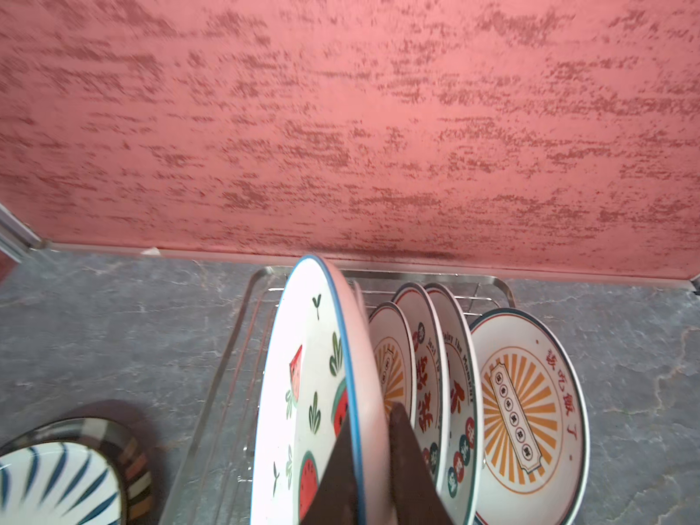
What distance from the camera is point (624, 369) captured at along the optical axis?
1.240 feet

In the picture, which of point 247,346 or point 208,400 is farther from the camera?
point 247,346

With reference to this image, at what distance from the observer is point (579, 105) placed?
0.29 m

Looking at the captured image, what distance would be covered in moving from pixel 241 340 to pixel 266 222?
170 millimetres

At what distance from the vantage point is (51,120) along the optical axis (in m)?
0.39

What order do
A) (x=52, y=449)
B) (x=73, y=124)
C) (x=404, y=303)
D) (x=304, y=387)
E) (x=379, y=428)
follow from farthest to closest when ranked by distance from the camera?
(x=73, y=124)
(x=52, y=449)
(x=404, y=303)
(x=304, y=387)
(x=379, y=428)

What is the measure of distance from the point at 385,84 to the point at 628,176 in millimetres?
326

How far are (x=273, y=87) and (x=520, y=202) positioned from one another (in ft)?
1.12

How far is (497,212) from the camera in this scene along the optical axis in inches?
16.10

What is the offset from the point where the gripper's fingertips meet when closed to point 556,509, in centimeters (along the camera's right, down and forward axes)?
(13.7, 11.2, 10.2)

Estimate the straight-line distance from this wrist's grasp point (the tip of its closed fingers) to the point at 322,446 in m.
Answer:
0.07

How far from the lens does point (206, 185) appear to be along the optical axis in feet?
1.42

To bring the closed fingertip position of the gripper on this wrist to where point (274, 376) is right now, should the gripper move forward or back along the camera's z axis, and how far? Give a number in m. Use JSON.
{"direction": "forward", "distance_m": 0.133}

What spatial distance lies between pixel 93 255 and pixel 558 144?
2.367 feet

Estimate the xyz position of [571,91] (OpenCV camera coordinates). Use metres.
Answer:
(0.227, -0.164, 0.280)

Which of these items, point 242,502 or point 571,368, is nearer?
point 571,368

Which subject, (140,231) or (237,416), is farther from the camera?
(140,231)

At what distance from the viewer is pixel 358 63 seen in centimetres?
28.6

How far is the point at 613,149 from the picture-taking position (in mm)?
321

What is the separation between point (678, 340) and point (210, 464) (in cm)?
64.2

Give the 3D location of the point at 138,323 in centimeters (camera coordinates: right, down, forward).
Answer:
(-30.7, 8.2, 45.7)

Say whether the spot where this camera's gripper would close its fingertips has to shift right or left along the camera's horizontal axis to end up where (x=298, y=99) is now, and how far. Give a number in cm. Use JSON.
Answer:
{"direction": "left", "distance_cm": 6.1}

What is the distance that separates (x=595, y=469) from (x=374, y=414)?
410 mm

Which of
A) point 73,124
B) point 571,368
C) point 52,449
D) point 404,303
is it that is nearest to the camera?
point 571,368

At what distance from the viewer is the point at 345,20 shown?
0.861 ft

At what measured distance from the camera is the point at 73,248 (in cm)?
54.7

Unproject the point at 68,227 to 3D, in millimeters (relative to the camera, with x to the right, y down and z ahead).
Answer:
(-488, -58, 551)
